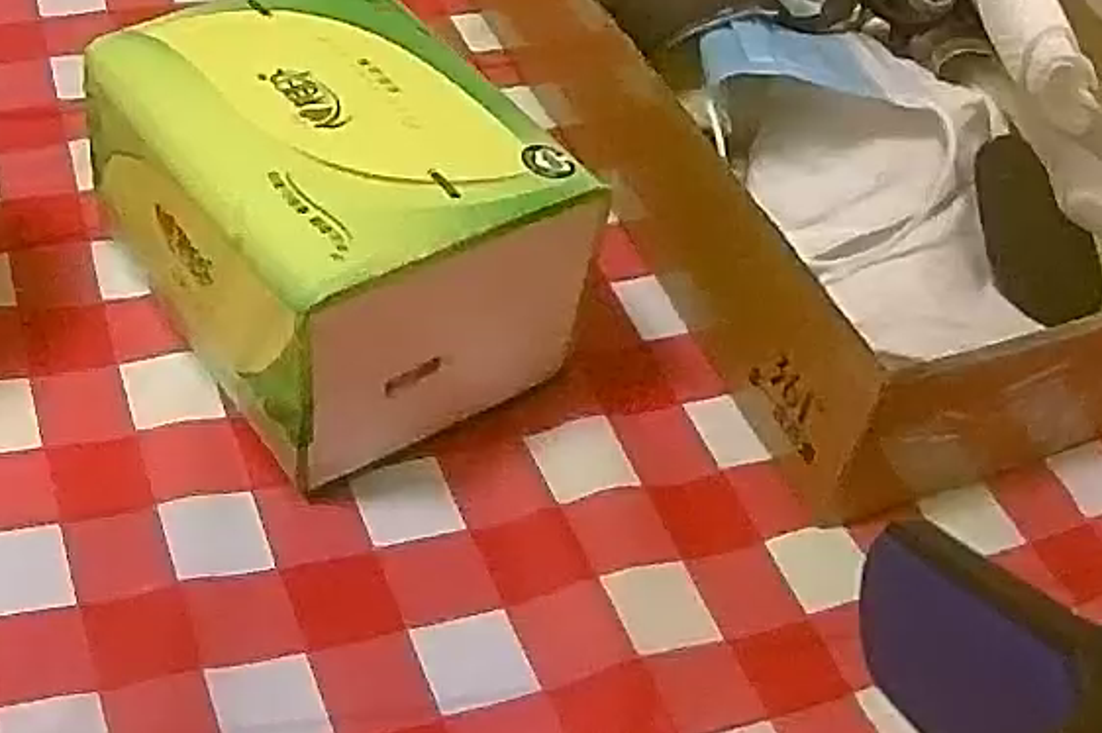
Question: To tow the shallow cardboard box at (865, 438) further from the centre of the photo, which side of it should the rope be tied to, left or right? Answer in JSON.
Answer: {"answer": "right"}

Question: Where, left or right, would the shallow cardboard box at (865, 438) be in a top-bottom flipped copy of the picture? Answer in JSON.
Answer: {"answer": "right"}

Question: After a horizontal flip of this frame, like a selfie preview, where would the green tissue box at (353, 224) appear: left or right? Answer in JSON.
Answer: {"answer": "right"}

